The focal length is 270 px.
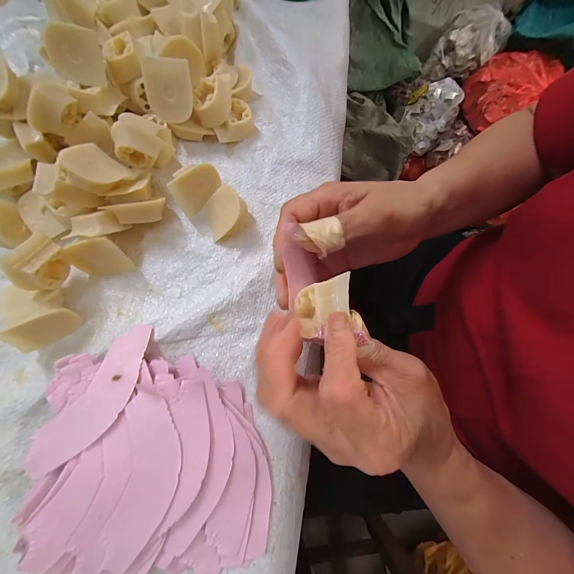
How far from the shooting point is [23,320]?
20.2 centimetres

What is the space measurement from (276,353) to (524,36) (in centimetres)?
131.5

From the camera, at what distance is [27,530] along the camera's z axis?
6.60 inches

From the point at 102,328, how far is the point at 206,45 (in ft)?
0.92

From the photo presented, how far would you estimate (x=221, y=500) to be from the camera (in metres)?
0.19

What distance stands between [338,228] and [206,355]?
0.497ft

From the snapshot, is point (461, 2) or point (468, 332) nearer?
point (468, 332)

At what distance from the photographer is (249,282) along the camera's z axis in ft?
0.80

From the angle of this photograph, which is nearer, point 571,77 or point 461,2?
point 571,77

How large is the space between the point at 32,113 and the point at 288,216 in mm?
227

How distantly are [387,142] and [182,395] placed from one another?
87.6 cm

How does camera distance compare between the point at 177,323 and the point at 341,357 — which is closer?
the point at 341,357

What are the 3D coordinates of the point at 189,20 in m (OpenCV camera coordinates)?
(-0.087, -0.239, 0.253)

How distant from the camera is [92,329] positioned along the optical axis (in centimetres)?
23.9

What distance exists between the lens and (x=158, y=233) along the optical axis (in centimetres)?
26.0

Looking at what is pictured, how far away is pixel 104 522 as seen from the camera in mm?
178

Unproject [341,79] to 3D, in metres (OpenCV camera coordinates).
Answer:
(0.063, -0.243, 0.326)

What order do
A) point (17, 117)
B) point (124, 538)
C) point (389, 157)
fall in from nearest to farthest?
point (124, 538), point (17, 117), point (389, 157)

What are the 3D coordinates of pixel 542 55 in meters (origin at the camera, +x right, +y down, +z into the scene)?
(0.796, -0.720, 0.848)

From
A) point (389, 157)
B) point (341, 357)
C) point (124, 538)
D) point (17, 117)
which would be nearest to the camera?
point (341, 357)

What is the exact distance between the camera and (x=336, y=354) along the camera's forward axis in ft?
0.40

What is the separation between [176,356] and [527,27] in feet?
4.49

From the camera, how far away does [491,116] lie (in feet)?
2.71
